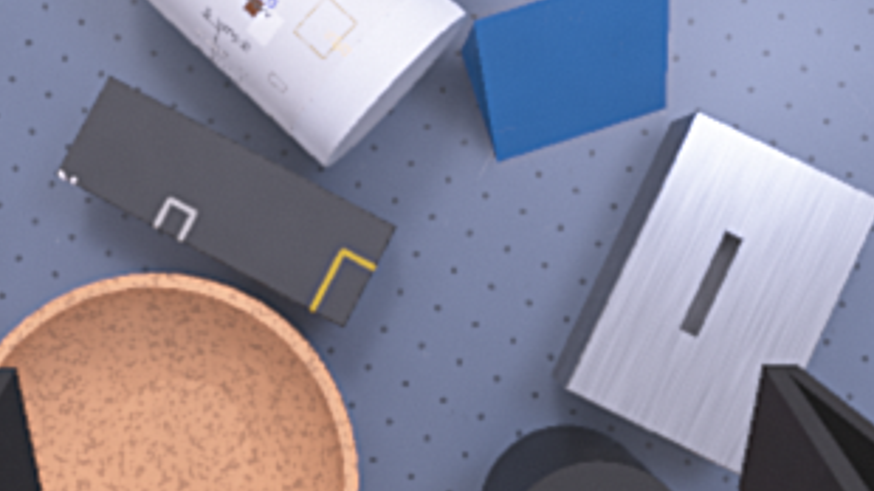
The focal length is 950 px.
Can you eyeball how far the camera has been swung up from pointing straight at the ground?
4 degrees
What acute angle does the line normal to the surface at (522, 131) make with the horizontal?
39 degrees
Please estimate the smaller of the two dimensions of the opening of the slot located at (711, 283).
0.007 m
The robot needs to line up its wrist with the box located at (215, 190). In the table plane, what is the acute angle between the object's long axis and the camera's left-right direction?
28 degrees
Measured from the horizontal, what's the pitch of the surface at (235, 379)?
27 degrees
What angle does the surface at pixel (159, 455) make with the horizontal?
0 degrees
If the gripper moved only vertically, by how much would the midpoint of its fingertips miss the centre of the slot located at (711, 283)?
0.108 m
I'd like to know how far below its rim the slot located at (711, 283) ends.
0.012 m
